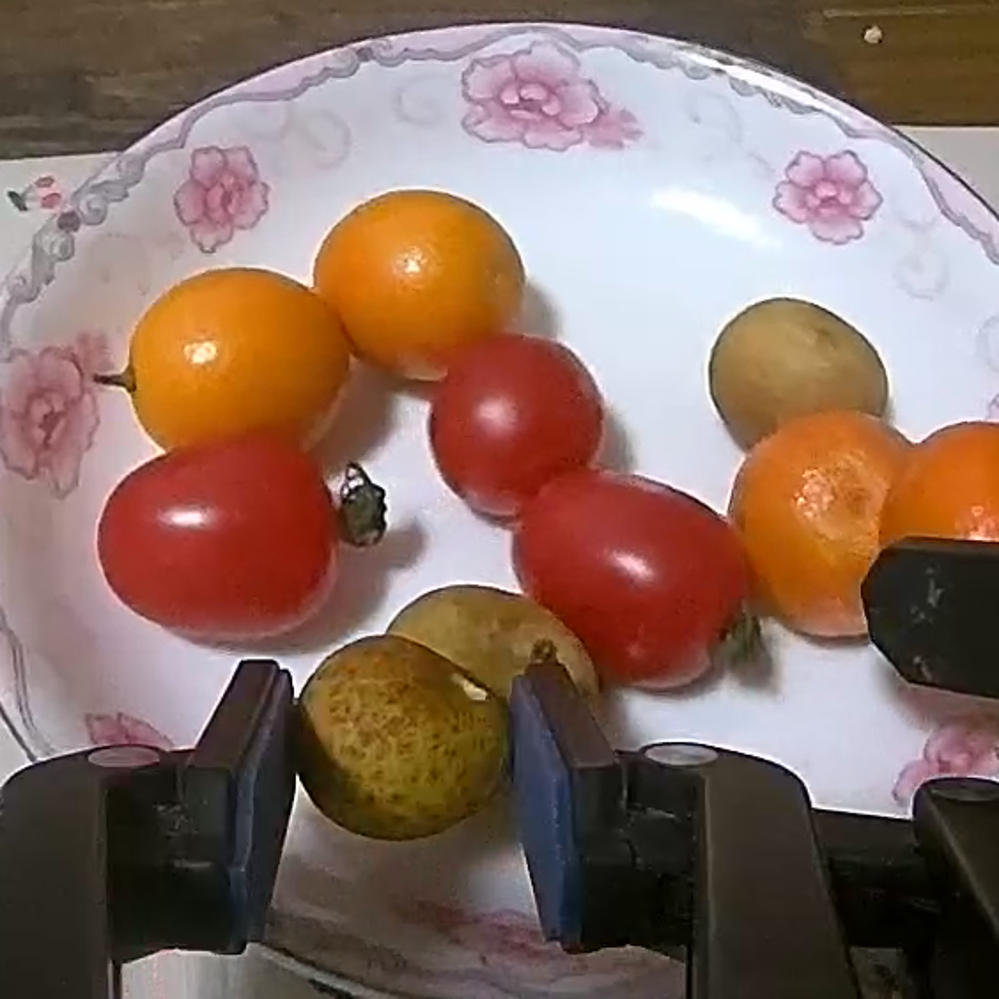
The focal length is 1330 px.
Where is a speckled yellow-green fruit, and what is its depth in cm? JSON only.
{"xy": [404, 732], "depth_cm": 14.7}
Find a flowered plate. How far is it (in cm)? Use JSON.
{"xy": [539, 94], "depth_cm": 25.7}
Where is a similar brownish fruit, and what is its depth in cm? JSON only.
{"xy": [496, 626], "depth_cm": 17.0}
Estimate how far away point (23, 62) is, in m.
0.33
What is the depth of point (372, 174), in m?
0.26
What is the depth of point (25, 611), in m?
0.18
